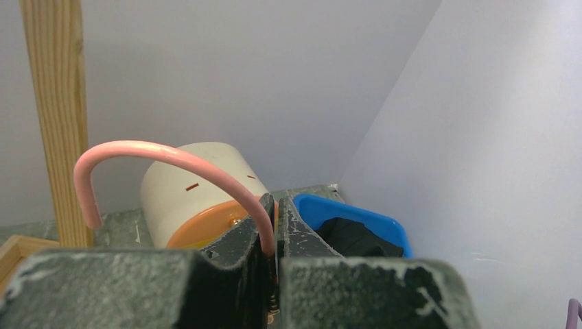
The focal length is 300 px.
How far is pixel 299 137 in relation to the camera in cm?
82.0

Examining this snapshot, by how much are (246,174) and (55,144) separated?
0.291 m

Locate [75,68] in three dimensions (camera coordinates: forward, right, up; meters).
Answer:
(0.309, -0.227, 0.104)

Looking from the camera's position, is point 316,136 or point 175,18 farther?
point 316,136

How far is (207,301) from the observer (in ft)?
0.140

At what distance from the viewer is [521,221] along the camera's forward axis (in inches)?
24.03

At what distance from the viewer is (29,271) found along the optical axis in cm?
3.4

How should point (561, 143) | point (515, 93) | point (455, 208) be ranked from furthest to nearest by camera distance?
1. point (455, 208)
2. point (515, 93)
3. point (561, 143)

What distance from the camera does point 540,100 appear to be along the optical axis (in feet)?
1.877

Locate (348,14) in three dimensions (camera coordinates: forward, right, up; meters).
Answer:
(0.634, 0.127, 0.327)

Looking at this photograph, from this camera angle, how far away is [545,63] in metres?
0.563

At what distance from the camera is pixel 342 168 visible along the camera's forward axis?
1020 mm

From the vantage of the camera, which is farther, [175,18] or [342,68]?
[342,68]

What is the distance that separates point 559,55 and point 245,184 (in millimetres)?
630

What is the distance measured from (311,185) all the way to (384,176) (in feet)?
0.792

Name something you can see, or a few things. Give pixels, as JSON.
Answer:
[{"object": "hook", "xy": [171, 155]}]

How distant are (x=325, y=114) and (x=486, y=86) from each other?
374 millimetres

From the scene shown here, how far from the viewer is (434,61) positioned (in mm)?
743
